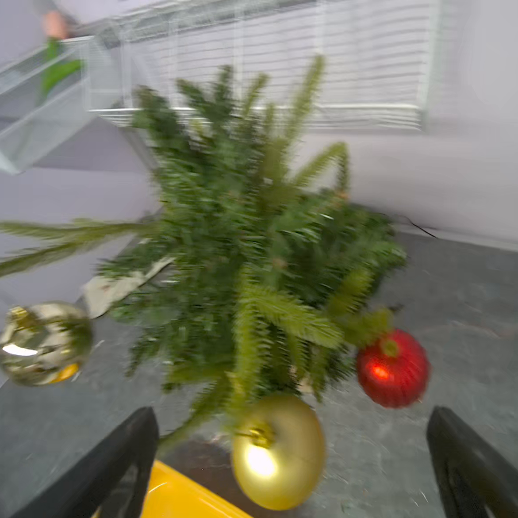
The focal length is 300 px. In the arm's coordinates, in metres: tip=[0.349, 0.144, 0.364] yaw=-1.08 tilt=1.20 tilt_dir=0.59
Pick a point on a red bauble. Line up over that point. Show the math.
Red bauble: at (395, 369)
Where the gripper would land: (365, 510)
Error right in the picture ≈ 0.046 m
Error up in the picture ≈ 0.060 m
Picture right, in the arm's axes = (cos(yaw), sin(yaw)) = (cos(-1.08), sin(-1.08)) = (0.471, -0.882)
Picture up, in the arm's axes = (-sin(yaw), cos(yaw)) = (0.882, 0.471)
Move = error right × picture right + error up × picture up = 0.046 × (0.471, -0.882) + 0.060 × (0.882, 0.471) = (0.075, -0.012) m
New position = tip + move = (0.349, 0.144) + (0.075, -0.012) = (0.424, 0.132) m
Length of the move = √(0.075² + (-0.012)²) = 0.076 m
Already lined up (within 0.02 m)? 0.076 ≥ 0.02, so no
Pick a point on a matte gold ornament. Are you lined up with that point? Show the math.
Matte gold ornament: at (280, 443)
Where the gripper would land: (365, 510)
Error right in the picture ≈ -0.027 m
Error up in the picture ≈ 0.012 m
Picture right, in the arm's axes = (cos(yaw), sin(yaw)) = (cos(-1.08), sin(-1.08)) = (0.471, -0.882)
Picture up, in the arm's axes = (-sin(yaw), cos(yaw)) = (0.882, 0.471)
Move = error right × picture right + error up × picture up = -0.027 × (0.471, -0.882) + 0.012 × (0.882, 0.471) = (-0.002, 0.029) m
New position = tip + move = (0.349, 0.144) + (-0.002, 0.029) = (0.347, 0.173) m
Length of the move = √((-0.002)² + 0.029²) = 0.029 m
Lined up (within 0.02 m)? 0.029 ≥ 0.02, so no
